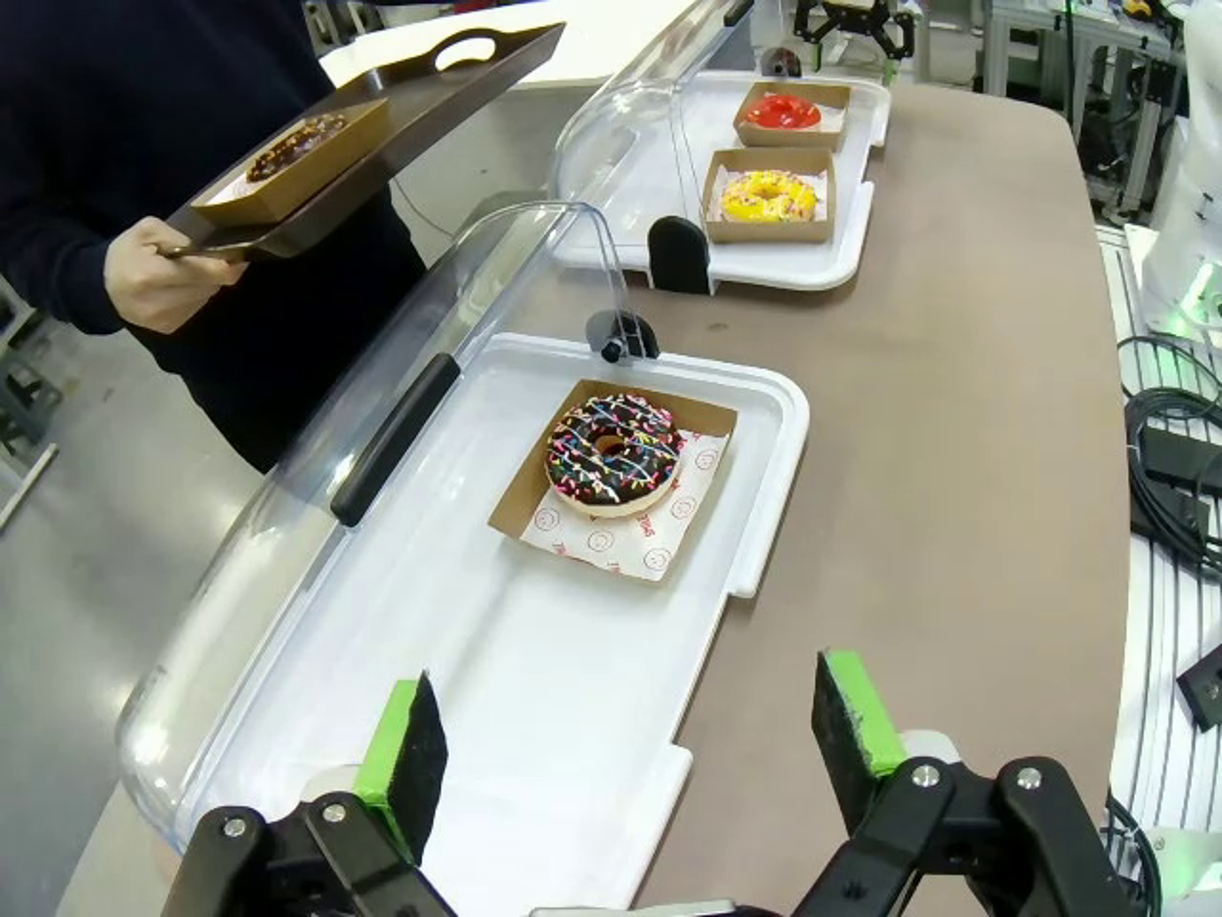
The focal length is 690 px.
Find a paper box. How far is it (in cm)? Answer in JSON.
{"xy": [812, 161], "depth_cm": 67.2}
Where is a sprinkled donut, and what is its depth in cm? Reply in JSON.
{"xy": [613, 449], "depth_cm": 46.9}
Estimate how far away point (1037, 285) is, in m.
0.54
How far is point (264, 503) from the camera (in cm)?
33.3
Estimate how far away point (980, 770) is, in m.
0.33
